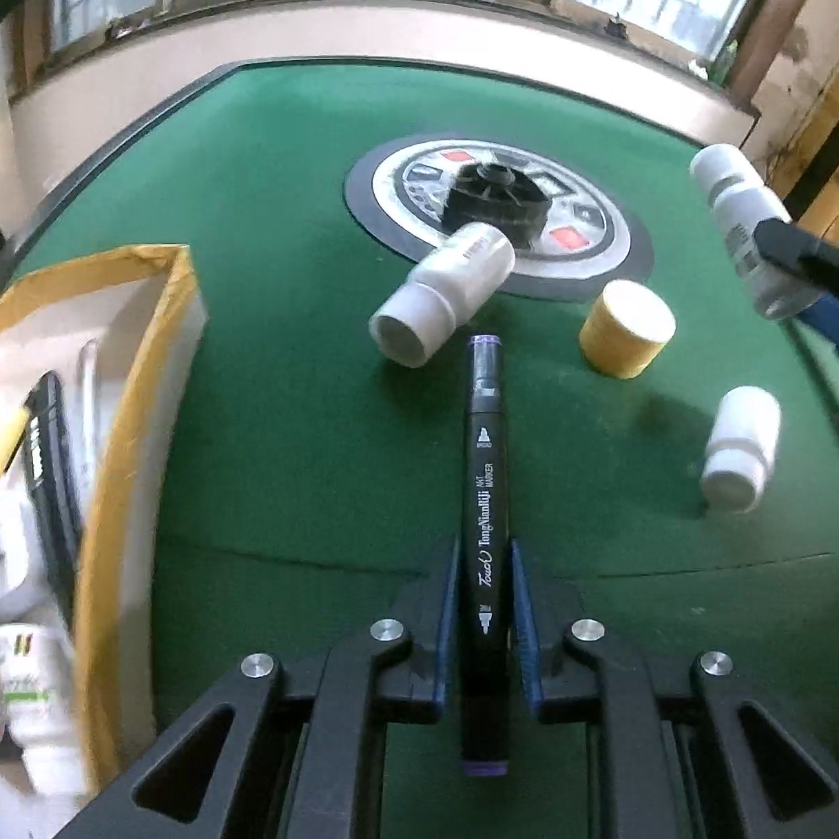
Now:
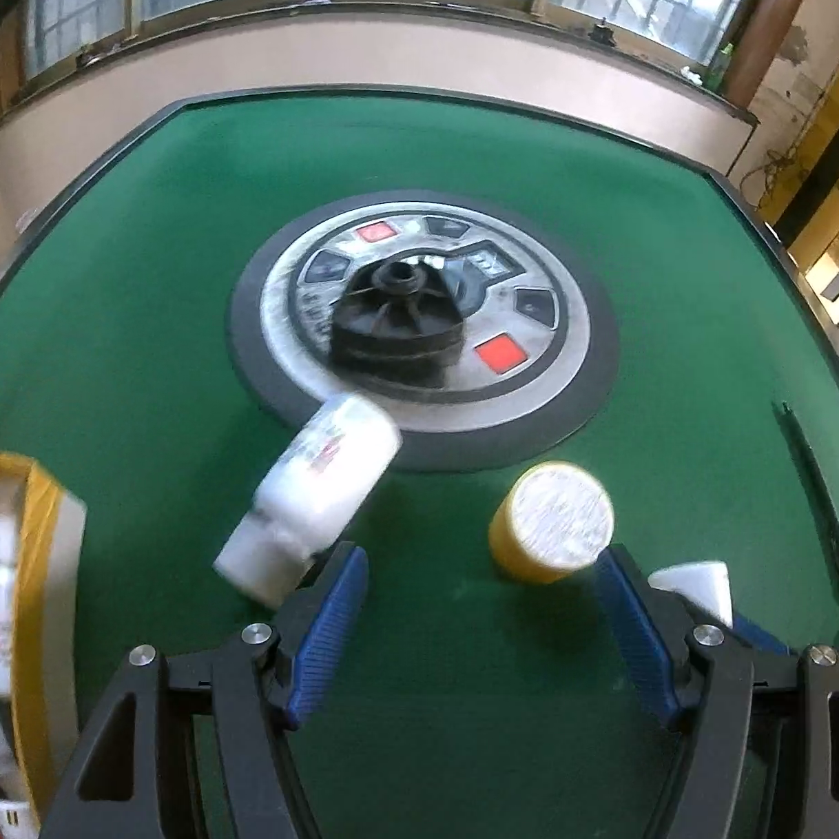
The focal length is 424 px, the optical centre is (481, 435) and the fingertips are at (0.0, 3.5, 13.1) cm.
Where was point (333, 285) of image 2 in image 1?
[432, 183]
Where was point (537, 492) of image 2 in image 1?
[621, 293]
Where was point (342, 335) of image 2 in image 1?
[459, 200]
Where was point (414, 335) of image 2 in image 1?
[515, 205]
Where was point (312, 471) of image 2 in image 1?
[462, 257]
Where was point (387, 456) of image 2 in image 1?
[507, 270]
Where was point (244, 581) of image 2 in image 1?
[408, 323]
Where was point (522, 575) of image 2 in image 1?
[611, 363]
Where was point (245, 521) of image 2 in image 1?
[400, 291]
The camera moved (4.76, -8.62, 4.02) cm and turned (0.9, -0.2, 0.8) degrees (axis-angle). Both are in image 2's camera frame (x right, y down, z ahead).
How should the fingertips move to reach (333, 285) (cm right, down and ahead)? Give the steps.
Match in image 1: (432, 183)
Lens distortion: noticeable, but triangulation still works here
Corrected for the turn = (432, 183) rotated by (-0.9, 0.2, -0.8) degrees = (431, 193)
Disparity in x = 431 - 333 = 98 px
Pixels from centre = 431 - 481 = -50 px
Depth = (focal length × move right - pixels from centre × move ahead) / disparity = (424 × 4.76 - (-50) × 4.02) / 98 = (2018.24 - (-201)) / 98 = 2219.24 / 98 = 22.6 cm
Right of the camera ≈ -8.6 cm
Down from the camera ≈ -8.8 cm
From the fingertips = (right, down, depth) - fingertips = (-8.6, -8.8, 22.6) - (0.0, 3.5, 13.1) = (-8.6, -12.3, 9.5) cm
If I closed now, would that point be between the fingertips? no
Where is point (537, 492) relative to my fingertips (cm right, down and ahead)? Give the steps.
Match in image 1: (621, 293)
Lens distortion: too large to triangulate
Depth ≈ 14.9 cm
Right of the camera = (x - centre x) × depth / focal length = (537 - 481) × 14.9 / 424 = 2.0 cm
Down from the camera = (y - centre y) × depth / focal length = (492 - 435) × 14.9 / 424 = 2.0 cm
From the fingertips = (right, down, depth) - fingertips = (2.0, 2.0, 14.9) - (0.0, 3.5, 13.1) = (2.0, -1.5, 1.8) cm
If I closed now, would that point be between the fingertips? no
